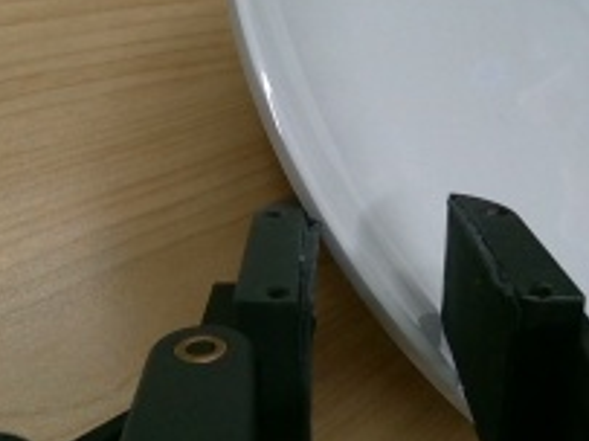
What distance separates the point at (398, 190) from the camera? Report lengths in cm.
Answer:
About 14.7 centimeters.
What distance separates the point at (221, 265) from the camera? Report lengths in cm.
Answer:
About 14.4 centimeters.
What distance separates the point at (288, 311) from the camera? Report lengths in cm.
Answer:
About 7.4 centimeters.
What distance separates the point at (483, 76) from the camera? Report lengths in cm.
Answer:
About 18.5 centimeters.
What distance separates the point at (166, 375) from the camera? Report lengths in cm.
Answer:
About 6.5 centimeters.
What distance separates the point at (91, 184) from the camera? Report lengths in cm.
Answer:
About 13.9 centimeters.
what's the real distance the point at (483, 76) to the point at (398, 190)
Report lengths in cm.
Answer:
About 6.1 centimeters.
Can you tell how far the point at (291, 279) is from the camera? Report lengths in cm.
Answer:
About 7.8 centimeters.
